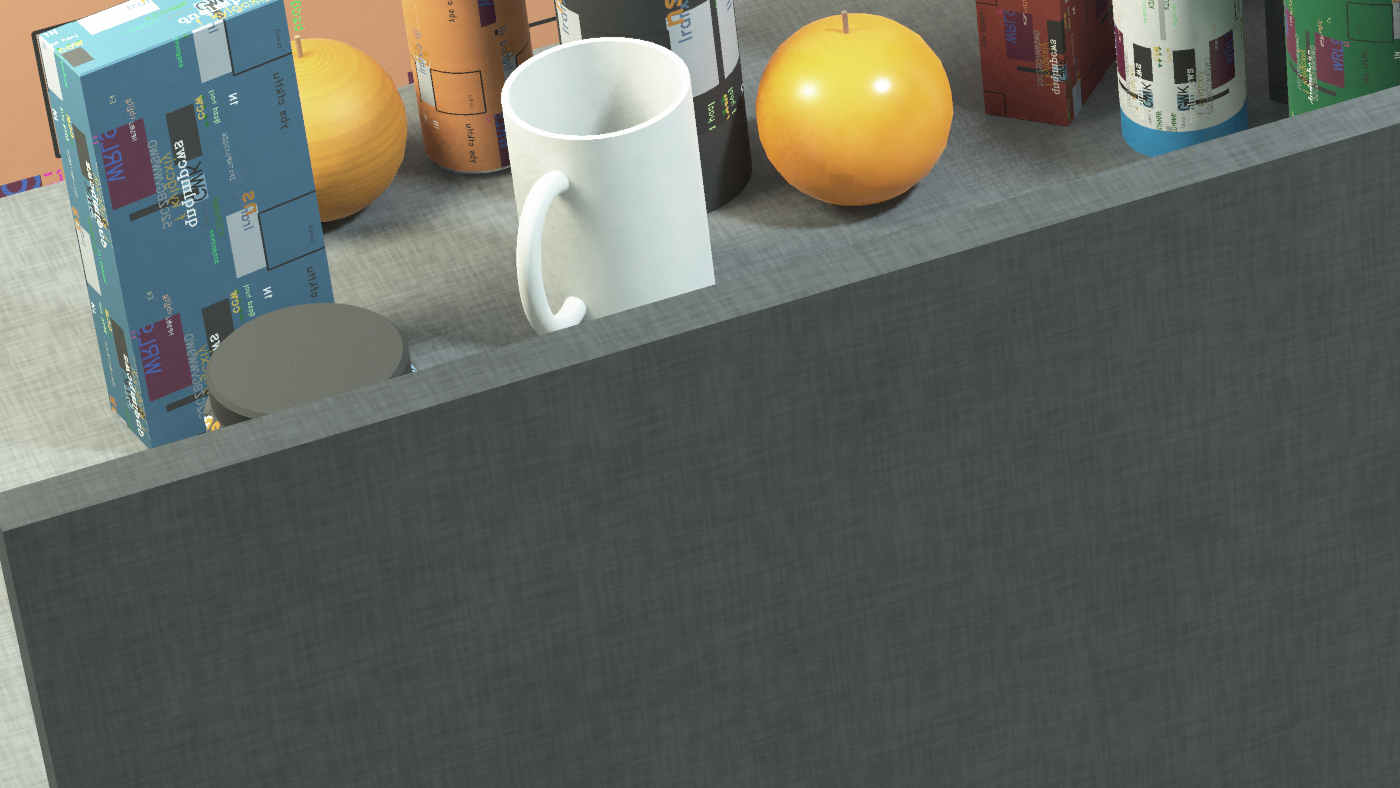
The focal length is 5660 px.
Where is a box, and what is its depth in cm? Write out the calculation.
Position in the image: (183, 190)
Edges: (77, 236), (314, 189)
Span in pixels = sqrt((314 - 77)^2 + (236 - 189)^2) = 242 px
Actual span ≈ 9.8 cm
Distance from the camera = focal length * actual span / span in pixels = 5660 * 9.8 / 242 = 229.2 cm
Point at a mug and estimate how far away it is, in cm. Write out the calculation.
Position in the image: (605, 180)
Edges: (515, 192), (701, 170)
Span in pixels = sqrt((701 - 515)^2 + (192 - 170)^2) = 187 px
Actual span ≈ 7.7 cm
Distance from the camera = focal length * actual span / span in pixels = 5660 * 7.7 / 187 = 233.1 cm
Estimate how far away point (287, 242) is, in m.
2.320
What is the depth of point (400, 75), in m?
2.972
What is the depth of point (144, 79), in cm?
224.5
